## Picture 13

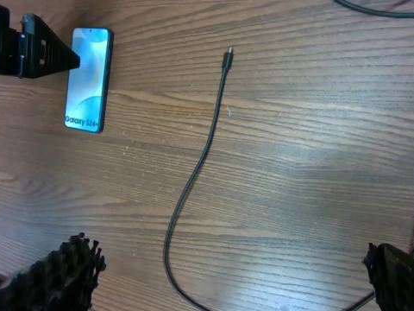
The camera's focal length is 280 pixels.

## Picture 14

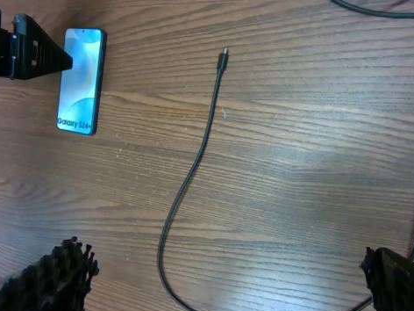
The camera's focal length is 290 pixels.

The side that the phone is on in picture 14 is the left.
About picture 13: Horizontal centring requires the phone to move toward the right.
